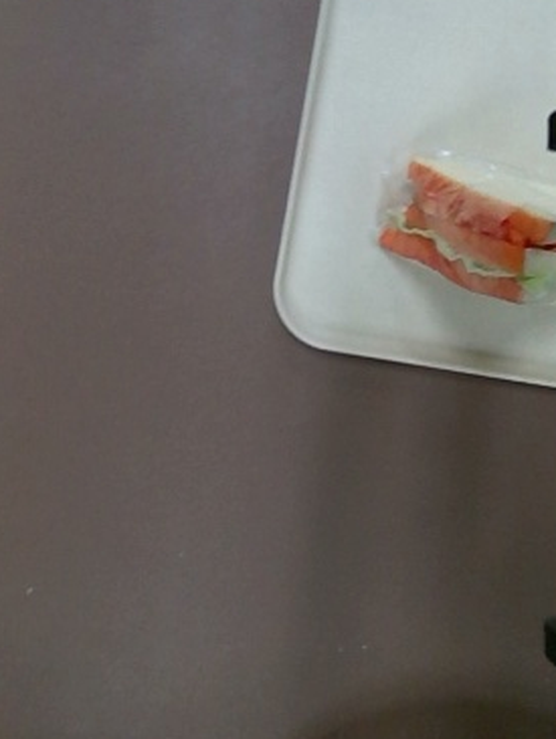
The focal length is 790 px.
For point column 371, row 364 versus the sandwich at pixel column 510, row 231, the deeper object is point column 371, row 364.
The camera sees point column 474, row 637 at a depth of 47.4 centimeters.
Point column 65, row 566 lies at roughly 46.2 centimeters from the camera.
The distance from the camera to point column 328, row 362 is 44.4 centimeters.
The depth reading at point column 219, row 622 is 46.9 centimeters.
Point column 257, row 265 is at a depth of 43.3 centimeters.
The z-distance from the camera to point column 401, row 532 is 46.2 centimeters.
